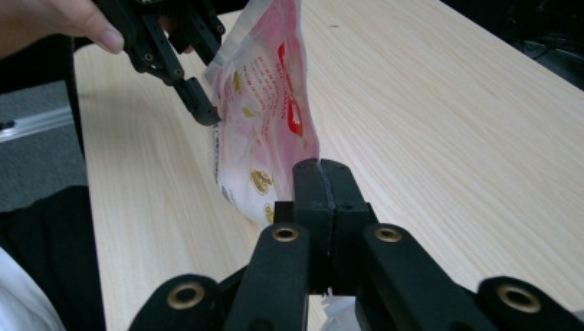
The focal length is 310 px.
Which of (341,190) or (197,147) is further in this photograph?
(197,147)

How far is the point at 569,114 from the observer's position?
383mm

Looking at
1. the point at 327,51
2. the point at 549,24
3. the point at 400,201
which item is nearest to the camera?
the point at 400,201

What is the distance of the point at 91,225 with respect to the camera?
372mm

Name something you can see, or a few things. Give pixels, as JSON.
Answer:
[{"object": "pouch", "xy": [265, 115]}]

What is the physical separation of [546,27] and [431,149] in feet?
5.742

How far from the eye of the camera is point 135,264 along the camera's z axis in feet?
0.878

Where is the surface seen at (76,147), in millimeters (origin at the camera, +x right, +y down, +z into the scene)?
(-776, -65, 1120)

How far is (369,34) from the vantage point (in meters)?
0.484

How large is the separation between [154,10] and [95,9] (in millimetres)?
38

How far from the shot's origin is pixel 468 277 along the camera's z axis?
264 millimetres

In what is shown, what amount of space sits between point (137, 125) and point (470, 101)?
0.410 meters

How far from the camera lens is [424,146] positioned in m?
0.350

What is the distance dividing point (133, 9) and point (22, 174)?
3.828ft

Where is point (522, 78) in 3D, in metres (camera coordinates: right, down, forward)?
(0.315, -0.119, 0.423)

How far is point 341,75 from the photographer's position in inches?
16.59

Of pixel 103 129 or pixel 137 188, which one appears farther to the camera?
pixel 103 129

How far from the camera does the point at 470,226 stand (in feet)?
0.958
